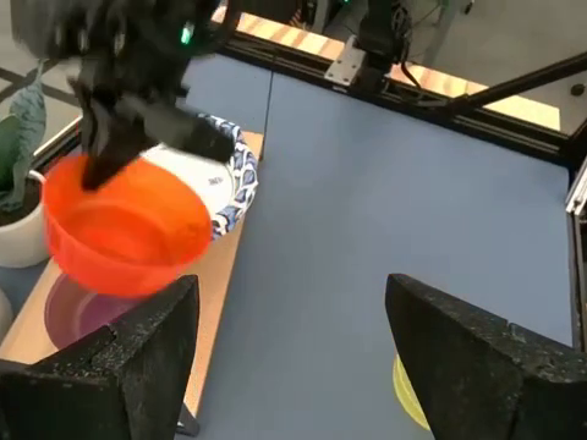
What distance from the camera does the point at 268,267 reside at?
50.4 centimetres

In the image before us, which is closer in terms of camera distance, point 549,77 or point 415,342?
point 415,342

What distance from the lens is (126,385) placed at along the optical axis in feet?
0.19

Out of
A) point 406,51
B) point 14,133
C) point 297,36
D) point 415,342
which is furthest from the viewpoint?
point 297,36

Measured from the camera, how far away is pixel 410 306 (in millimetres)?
95

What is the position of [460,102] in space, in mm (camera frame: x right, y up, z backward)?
(300, 213, -745)

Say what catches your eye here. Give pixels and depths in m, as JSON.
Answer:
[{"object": "purple bowl", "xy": [73, 313], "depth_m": 0.352}]

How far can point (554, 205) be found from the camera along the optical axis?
0.66m

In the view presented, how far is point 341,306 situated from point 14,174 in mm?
380

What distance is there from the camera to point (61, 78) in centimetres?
226.0

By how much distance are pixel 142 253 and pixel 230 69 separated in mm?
596

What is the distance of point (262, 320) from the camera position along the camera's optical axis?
0.46m

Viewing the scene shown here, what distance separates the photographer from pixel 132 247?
0.30m

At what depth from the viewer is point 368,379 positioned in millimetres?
432

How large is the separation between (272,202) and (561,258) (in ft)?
1.37

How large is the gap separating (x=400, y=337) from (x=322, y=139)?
2.003 ft

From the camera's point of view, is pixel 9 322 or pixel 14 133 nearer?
pixel 14 133

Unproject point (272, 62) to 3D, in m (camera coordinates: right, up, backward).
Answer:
(-0.046, 0.323, -0.816)
